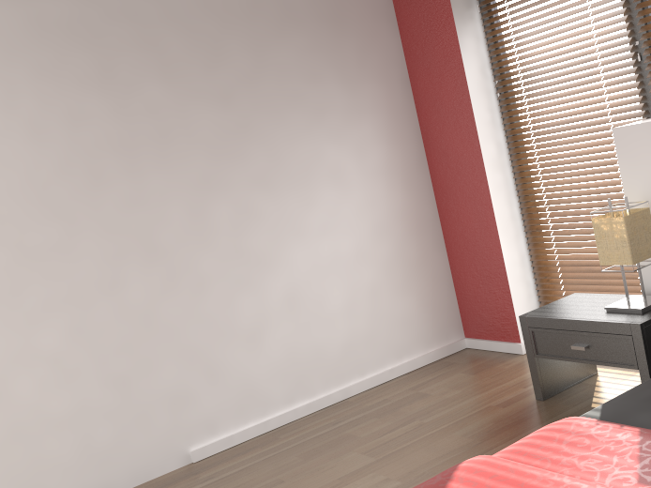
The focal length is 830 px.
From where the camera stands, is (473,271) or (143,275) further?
(473,271)

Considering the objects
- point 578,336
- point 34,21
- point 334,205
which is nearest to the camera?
point 578,336

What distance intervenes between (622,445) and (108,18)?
3081 millimetres

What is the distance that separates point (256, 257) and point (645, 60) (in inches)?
85.9

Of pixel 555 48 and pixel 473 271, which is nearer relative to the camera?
pixel 555 48

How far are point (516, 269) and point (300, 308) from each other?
127 centimetres

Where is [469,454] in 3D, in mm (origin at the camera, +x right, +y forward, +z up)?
(615, 3522, -899)

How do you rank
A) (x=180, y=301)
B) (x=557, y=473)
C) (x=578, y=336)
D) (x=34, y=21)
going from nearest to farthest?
(x=557, y=473) < (x=578, y=336) < (x=34, y=21) < (x=180, y=301)

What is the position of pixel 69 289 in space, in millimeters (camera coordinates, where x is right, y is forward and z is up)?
(-1213, 3990, -217)

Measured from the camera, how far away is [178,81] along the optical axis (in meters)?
4.29

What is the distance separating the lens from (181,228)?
4.28 metres

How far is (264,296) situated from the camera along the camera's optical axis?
14.8 feet

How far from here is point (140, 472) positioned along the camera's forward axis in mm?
4135

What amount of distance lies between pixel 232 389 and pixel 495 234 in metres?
1.72

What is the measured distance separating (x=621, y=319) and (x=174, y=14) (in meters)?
2.64

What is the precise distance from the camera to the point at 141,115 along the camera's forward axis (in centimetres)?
419

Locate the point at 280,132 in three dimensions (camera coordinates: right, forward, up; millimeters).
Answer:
(-249, 4586, 610)

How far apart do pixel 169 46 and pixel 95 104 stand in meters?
0.50

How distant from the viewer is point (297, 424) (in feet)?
14.7

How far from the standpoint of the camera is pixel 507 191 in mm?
4767

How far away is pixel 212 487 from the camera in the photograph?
12.7 feet

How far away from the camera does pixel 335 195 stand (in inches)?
187

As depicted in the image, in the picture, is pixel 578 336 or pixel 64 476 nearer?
pixel 578 336
